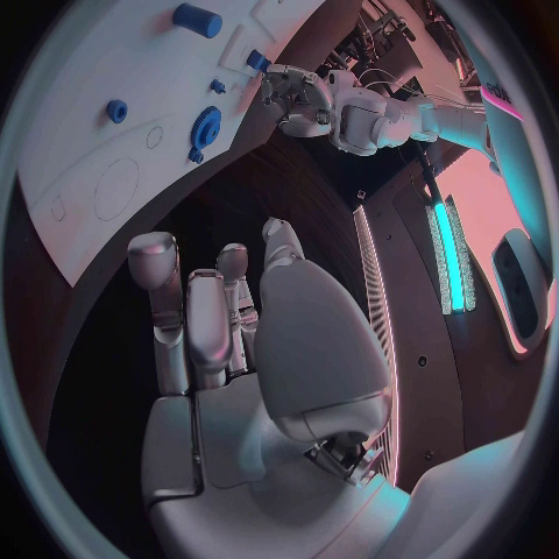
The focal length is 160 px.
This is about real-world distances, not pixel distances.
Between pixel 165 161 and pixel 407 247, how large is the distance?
229.9 cm

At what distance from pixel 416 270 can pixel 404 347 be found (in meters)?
0.713

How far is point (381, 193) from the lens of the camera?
7.525 ft

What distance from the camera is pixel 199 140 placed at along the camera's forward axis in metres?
0.187

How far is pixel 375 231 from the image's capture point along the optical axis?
2159mm

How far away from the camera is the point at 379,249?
197.4cm

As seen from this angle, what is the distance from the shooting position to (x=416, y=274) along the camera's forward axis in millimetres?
1338

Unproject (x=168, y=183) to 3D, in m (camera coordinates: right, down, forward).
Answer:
(-0.172, -0.122, 0.198)

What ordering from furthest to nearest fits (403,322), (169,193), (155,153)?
(403,322) → (169,193) → (155,153)

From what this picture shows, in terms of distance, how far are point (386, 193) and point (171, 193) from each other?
121.73 inches

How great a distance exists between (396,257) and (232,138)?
2.137m

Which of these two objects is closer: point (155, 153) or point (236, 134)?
point (155, 153)

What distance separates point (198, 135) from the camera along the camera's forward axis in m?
0.177

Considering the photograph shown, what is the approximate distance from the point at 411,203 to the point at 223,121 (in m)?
2.599

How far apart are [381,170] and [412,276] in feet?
5.956

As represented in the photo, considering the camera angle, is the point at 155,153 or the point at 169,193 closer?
the point at 155,153

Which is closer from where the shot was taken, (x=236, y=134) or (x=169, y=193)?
(x=169, y=193)

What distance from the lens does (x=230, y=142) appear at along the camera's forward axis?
0.318m

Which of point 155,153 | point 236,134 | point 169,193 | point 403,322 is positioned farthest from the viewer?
point 403,322

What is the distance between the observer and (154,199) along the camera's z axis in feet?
0.675

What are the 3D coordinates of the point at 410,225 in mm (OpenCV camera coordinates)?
(1809, -575, 1589)

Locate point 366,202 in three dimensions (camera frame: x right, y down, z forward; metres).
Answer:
(1.742, -1.183, 2.576)

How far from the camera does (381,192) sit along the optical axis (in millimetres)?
2306
